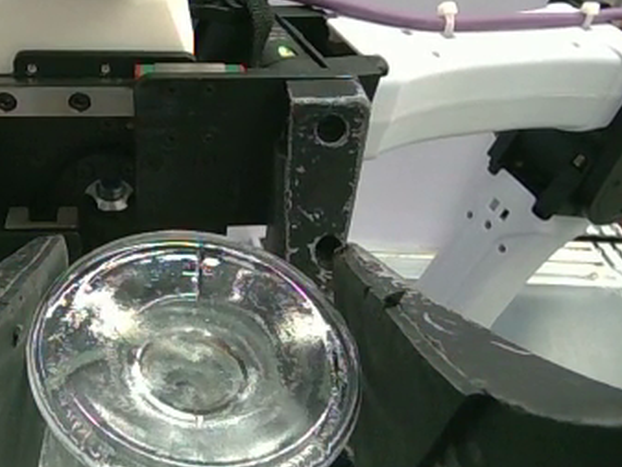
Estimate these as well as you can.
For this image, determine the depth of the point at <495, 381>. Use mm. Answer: 82 millimetres from the camera.
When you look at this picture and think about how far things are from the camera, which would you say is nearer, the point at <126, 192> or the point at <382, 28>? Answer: The point at <126, 192> is in front.
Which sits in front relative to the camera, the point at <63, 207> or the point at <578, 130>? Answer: The point at <63, 207> is closest.
